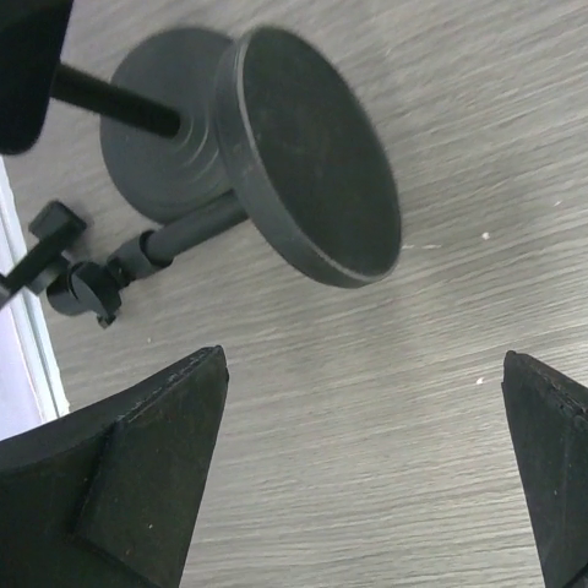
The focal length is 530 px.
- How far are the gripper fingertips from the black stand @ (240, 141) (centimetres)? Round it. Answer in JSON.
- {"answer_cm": 9}
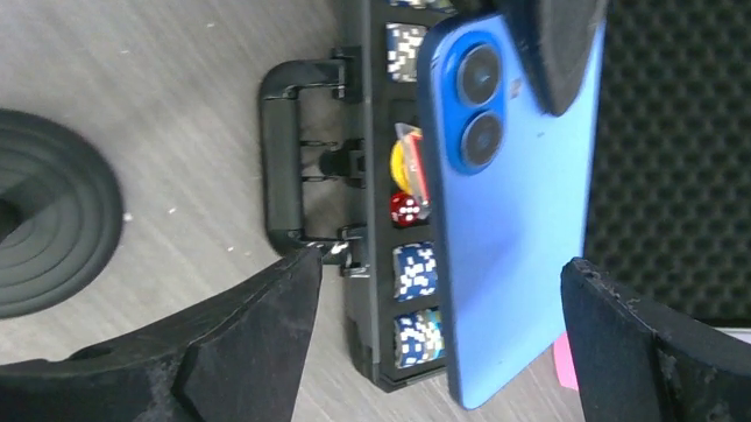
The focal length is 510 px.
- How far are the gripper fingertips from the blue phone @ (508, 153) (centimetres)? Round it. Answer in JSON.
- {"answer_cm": 4}
